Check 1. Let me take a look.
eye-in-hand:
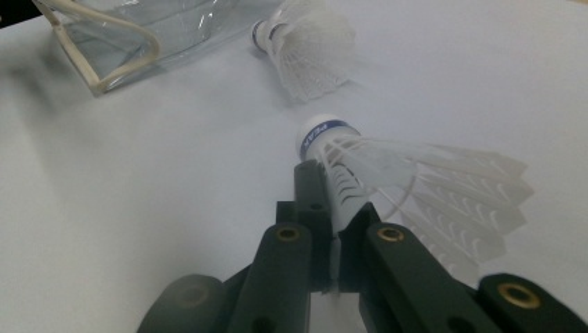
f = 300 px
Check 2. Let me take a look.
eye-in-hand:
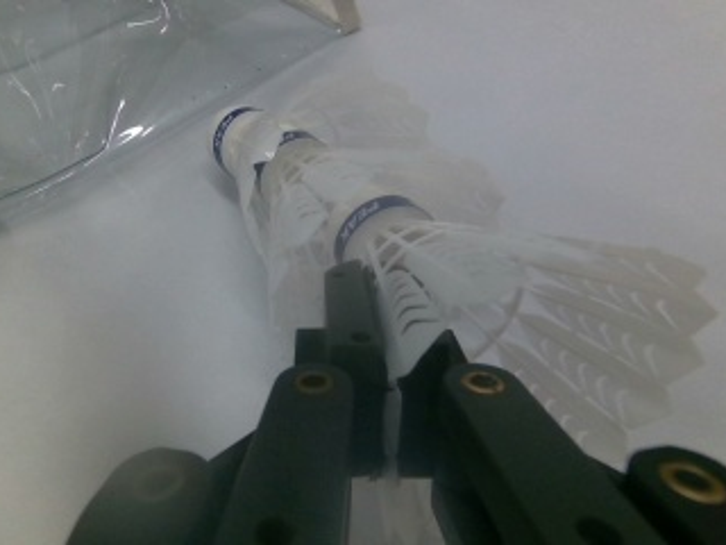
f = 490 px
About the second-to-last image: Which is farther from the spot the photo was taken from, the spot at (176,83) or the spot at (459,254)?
The spot at (176,83).
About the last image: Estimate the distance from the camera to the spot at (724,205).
16.6 centimeters.
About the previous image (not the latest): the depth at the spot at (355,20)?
30.3 centimeters.
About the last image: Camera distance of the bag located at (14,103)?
22.6 centimeters.
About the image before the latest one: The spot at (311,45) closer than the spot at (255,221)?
No.
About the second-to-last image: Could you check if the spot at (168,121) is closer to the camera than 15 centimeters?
No.
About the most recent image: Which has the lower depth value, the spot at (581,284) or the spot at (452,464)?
The spot at (452,464).
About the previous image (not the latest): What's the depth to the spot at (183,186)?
19.0 centimeters.
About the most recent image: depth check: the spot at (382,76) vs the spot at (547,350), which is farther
The spot at (382,76).
